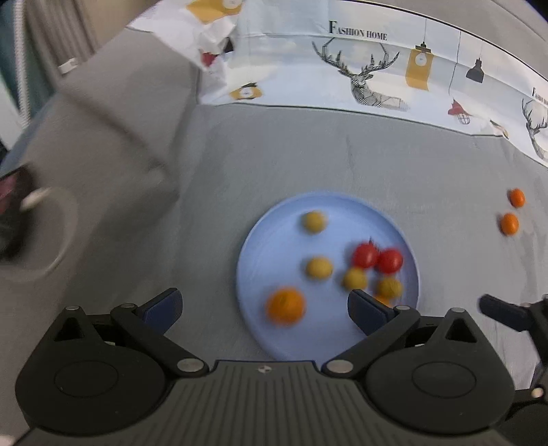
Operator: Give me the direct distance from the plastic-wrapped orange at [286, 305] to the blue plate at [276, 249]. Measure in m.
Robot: 0.072m
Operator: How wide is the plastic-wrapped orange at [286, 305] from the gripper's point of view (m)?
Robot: 0.036m
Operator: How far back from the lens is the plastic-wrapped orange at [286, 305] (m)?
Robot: 0.215m
